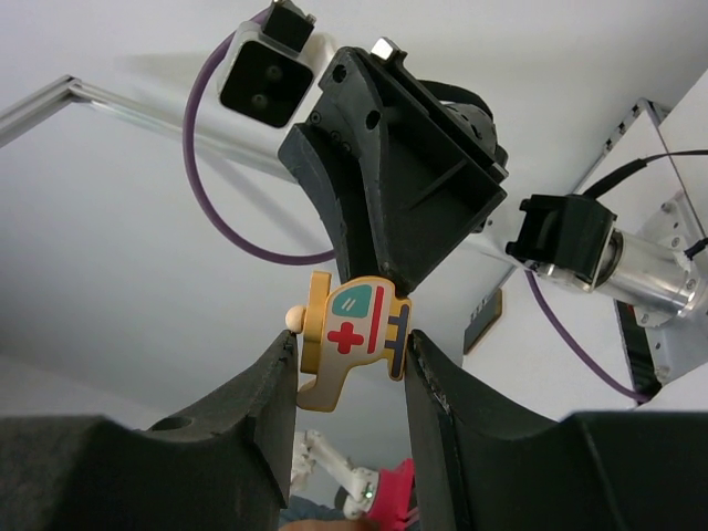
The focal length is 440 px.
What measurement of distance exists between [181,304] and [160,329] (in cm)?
17.8

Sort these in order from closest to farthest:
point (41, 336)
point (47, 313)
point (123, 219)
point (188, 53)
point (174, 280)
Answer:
point (188, 53) → point (123, 219) → point (174, 280) → point (47, 313) → point (41, 336)

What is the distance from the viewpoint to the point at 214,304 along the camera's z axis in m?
1.210

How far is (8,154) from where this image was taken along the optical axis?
3.182 ft

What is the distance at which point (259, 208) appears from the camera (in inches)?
36.24

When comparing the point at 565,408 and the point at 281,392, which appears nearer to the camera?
the point at 281,392

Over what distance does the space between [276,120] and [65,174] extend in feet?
3.226

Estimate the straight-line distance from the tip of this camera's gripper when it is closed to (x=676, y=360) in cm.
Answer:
38.5

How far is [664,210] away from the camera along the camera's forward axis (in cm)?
47.9

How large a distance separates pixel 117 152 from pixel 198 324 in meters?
0.570

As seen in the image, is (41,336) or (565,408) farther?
(41,336)

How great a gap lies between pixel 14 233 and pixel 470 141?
1395mm

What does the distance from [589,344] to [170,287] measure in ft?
3.404

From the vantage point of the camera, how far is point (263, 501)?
80 mm

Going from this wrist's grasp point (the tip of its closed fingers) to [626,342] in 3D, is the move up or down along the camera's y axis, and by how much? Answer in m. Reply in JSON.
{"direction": "down", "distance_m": 0.058}

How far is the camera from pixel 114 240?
3.624 feet

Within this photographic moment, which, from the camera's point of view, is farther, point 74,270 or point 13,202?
point 74,270

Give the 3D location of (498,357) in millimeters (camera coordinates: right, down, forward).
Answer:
(263, 169, 822)

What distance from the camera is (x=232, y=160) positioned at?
825 millimetres

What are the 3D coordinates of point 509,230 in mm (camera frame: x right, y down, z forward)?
(153, -39, 443)

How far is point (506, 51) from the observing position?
63.1 cm

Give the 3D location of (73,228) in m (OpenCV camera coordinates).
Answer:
(-0.731, -0.102, 1.102)

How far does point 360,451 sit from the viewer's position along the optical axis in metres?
1.634

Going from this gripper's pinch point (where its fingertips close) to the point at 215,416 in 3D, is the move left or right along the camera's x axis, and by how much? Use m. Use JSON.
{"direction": "left", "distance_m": 0.023}

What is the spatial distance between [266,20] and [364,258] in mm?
129

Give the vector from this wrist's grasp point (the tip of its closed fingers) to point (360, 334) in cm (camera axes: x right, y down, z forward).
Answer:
(0.2, -0.2, -0.8)

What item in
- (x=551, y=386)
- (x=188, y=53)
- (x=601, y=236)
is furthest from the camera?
(x=188, y=53)
